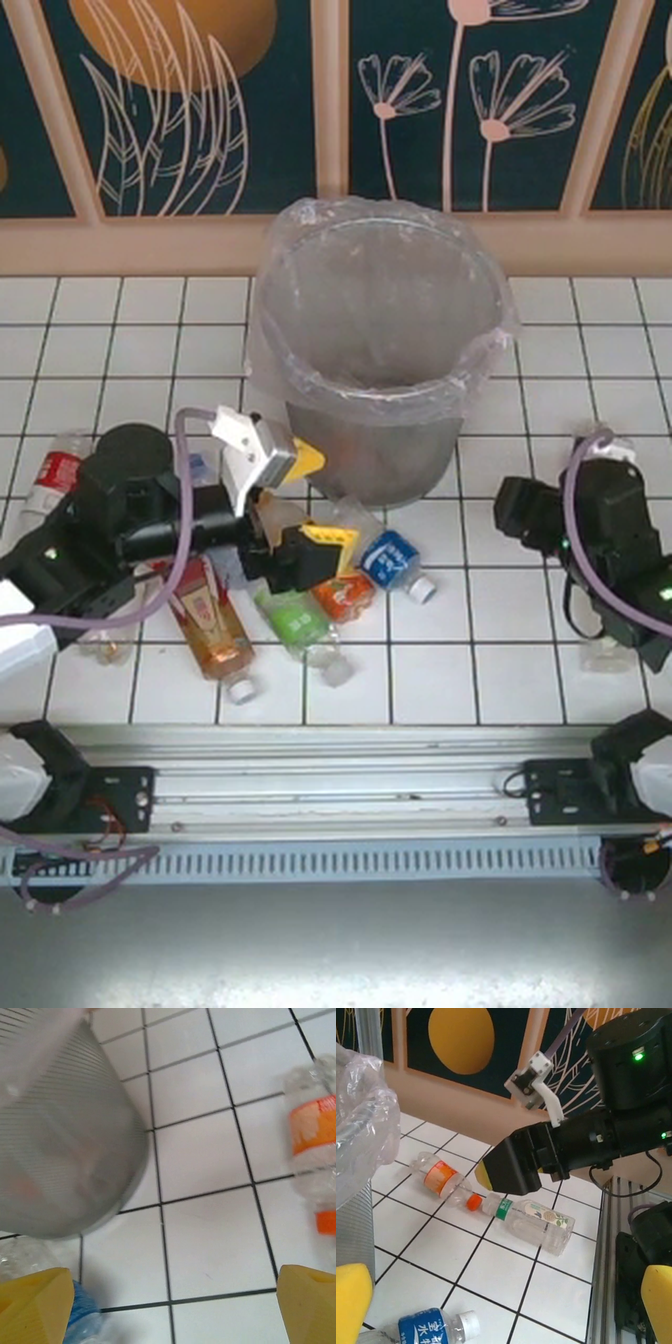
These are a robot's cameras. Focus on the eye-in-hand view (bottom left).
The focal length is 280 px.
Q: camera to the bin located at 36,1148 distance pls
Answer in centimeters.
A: 18.8
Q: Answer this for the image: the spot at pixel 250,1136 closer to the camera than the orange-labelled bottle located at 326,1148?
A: No
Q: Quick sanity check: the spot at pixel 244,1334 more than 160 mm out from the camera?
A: Yes
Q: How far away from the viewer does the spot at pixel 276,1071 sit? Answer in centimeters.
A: 32.5
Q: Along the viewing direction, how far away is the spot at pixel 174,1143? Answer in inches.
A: 13.0
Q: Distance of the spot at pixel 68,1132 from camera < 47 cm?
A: Yes
